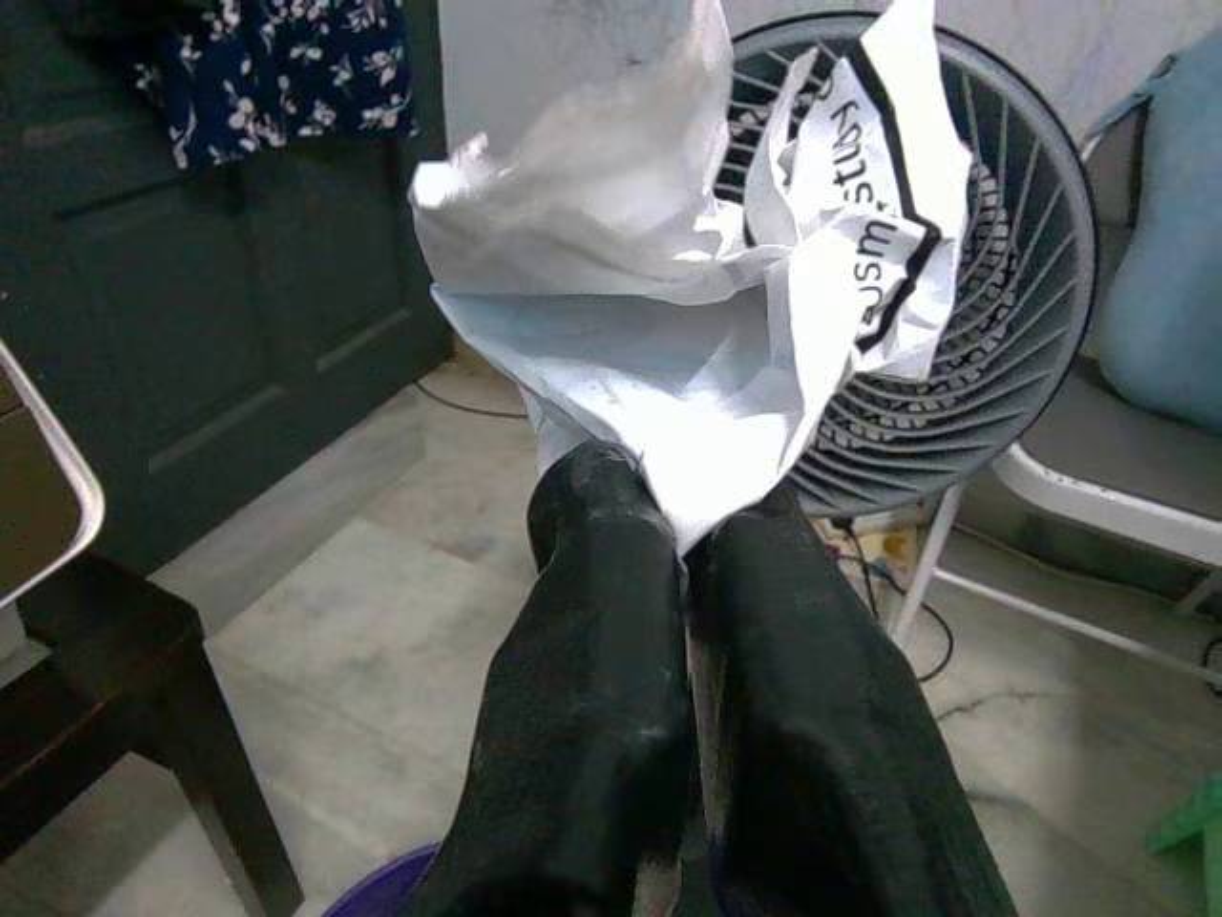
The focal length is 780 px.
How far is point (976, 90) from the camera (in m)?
0.35
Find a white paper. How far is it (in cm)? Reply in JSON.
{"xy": [592, 266], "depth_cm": 9.8}
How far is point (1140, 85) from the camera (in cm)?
88.7
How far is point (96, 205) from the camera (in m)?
0.86
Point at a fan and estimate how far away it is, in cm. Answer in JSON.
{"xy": [892, 444], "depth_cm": 42.4}
